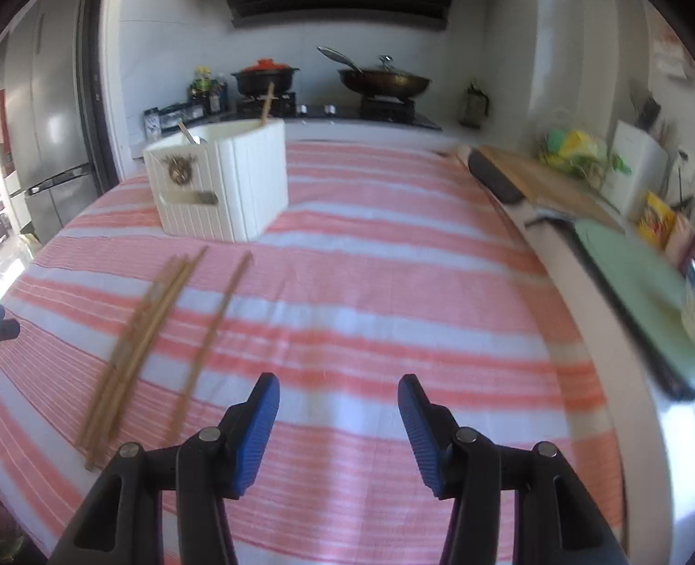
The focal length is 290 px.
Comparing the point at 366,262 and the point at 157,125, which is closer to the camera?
the point at 366,262

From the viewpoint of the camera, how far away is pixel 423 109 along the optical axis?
1077 mm

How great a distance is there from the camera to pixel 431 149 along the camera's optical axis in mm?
681

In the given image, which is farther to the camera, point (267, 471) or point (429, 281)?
point (429, 281)

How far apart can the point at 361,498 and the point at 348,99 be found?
1343 mm

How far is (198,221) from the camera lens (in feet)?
1.000

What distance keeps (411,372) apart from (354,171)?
0.413 meters

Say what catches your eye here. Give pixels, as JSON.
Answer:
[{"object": "tall grey refrigerator", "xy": [49, 134]}]

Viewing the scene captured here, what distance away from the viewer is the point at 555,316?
0.808ft

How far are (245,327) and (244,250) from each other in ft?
0.371

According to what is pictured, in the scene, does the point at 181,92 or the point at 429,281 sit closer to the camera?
the point at 429,281

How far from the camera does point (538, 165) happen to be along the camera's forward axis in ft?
1.616

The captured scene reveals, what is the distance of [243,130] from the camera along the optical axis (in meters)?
0.340

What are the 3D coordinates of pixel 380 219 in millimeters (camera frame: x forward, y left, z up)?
(365, -43, 83)

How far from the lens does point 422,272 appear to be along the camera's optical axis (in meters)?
0.287

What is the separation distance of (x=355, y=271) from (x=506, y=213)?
324 millimetres

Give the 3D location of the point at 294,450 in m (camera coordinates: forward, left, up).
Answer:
(0.150, 0.032, -0.101)

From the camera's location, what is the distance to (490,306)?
25.5cm
